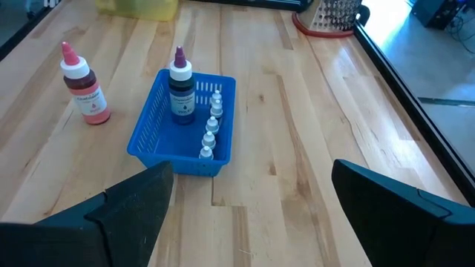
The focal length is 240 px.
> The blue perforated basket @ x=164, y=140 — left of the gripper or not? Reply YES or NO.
YES.
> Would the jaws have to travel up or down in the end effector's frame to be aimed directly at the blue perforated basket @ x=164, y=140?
down
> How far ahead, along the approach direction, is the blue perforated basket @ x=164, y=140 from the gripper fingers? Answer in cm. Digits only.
22.1
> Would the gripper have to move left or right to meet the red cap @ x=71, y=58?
left
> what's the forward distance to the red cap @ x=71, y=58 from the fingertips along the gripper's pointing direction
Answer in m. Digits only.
0.193
